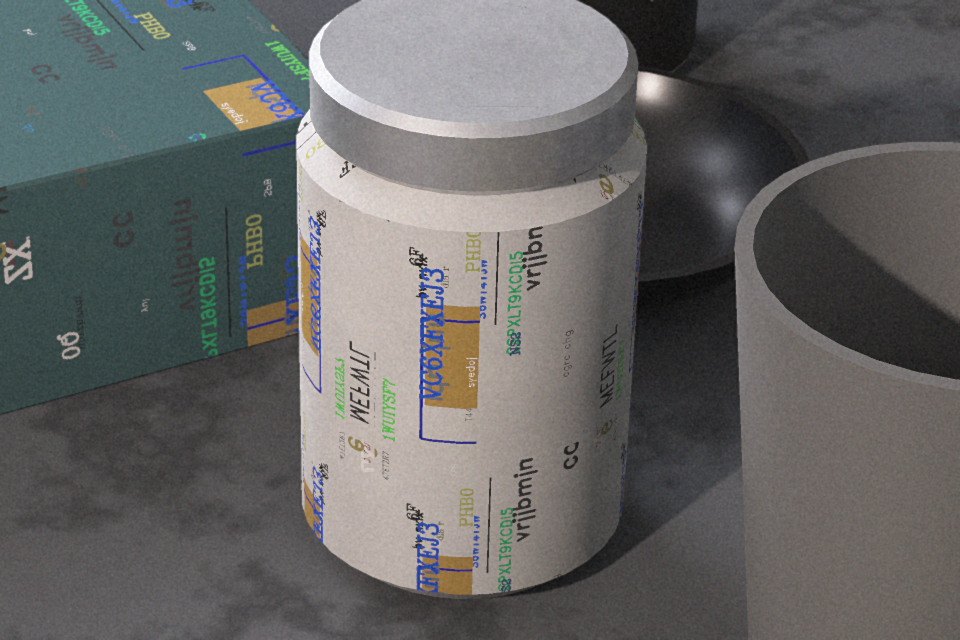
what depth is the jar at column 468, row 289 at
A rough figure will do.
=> 0.49m from the camera.
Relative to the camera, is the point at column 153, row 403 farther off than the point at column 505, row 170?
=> yes
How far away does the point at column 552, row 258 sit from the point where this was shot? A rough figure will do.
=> 0.49m, roughly.
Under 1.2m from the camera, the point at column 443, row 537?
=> yes
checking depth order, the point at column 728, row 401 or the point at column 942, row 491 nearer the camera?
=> The point at column 942, row 491 is in front.
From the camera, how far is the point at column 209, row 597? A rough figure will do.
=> It's about 0.54m away.
